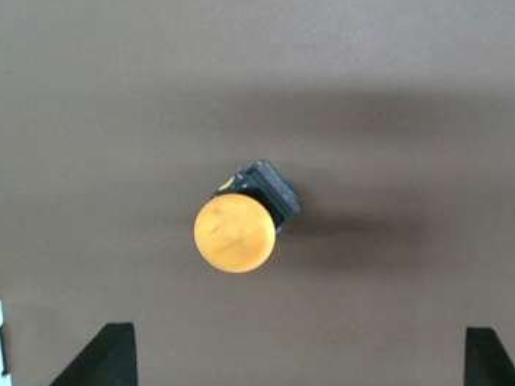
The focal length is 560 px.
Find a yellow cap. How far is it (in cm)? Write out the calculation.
Pixel: (234, 230)
Endpoints: (195, 232), (274, 232)
Size in pixels = 274 − 195 = 79 px
Physical size ≈ 3.8 cm
Distance from the camera = focal length × physical size / size in pixels = 560 × 3.8 / 79 = 26.9 cm
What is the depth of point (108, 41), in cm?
33.2
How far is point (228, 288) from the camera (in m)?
0.354
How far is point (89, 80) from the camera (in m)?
0.337
